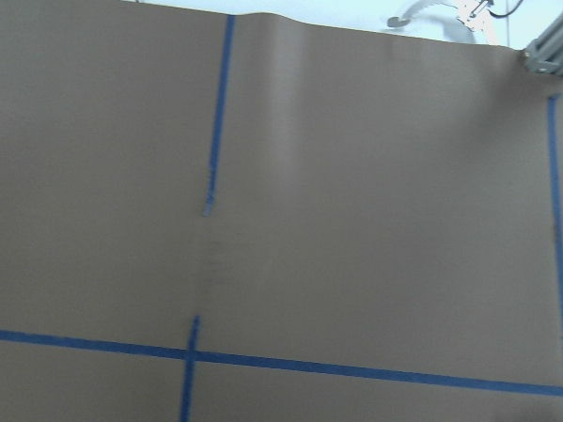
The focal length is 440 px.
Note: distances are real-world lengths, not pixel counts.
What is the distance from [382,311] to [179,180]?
9.99 inches

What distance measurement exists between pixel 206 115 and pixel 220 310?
215 millimetres

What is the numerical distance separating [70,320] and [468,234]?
422 millimetres

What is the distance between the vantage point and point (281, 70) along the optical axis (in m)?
0.51

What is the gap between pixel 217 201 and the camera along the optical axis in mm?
464

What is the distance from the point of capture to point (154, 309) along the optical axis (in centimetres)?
43.2

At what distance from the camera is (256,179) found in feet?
1.55

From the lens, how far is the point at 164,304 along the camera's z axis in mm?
434

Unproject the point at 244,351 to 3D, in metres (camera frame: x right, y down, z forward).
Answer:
(-0.036, 0.138, 0.428)

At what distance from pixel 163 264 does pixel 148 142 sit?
0.14m

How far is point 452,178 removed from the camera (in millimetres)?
494

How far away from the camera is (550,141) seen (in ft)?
1.60

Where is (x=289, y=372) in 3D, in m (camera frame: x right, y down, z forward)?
(0.008, 0.158, 0.425)

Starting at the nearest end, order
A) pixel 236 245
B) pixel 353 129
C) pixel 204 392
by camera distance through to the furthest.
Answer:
pixel 204 392
pixel 236 245
pixel 353 129

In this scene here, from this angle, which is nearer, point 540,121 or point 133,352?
point 133,352

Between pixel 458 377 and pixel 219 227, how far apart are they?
0.29m

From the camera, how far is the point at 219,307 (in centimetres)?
43.8

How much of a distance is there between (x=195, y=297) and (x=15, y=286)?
0.18 meters

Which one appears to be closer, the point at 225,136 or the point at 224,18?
the point at 225,136

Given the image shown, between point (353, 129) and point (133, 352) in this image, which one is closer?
point (133, 352)

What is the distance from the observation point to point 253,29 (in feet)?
1.70

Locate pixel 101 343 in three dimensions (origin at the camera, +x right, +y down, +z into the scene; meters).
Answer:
(-0.173, 0.128, 0.422)

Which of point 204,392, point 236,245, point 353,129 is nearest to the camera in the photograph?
point 204,392
